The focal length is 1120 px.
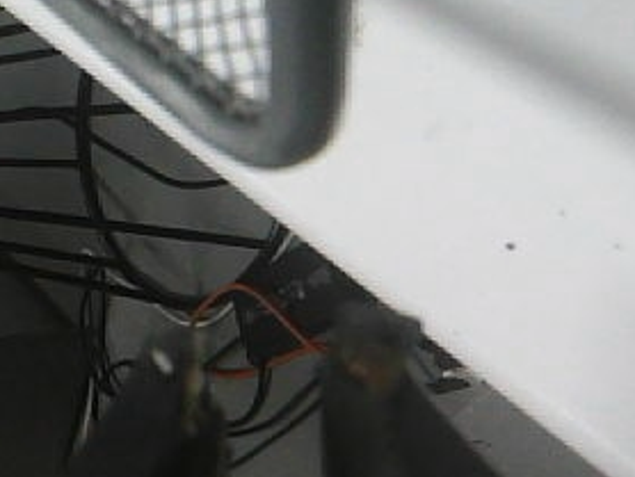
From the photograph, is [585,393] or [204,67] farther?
[585,393]

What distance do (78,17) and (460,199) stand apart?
0.103 meters

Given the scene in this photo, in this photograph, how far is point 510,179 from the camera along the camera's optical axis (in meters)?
0.205

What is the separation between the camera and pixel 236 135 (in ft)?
0.352

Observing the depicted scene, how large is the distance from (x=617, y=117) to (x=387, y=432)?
0.114 meters

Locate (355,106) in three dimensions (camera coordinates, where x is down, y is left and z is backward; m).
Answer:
(-0.027, -0.008, -0.230)

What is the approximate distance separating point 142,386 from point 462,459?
0.029 meters

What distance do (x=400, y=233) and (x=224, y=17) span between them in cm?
7.0

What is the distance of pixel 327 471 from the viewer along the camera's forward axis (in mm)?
109

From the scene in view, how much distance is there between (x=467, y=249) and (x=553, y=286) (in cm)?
1.9

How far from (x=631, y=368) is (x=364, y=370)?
104 mm

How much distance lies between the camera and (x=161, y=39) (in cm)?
12.1

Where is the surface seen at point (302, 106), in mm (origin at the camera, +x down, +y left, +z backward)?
(-11, 1, -90)

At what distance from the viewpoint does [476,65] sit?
20.8cm

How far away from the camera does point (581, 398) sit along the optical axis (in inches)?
7.92

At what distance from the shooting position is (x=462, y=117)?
0.212 metres

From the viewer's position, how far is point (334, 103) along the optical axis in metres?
0.091

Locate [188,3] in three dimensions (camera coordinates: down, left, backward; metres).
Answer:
(-0.056, 0.031, -0.265)

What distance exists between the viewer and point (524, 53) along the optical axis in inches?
7.90
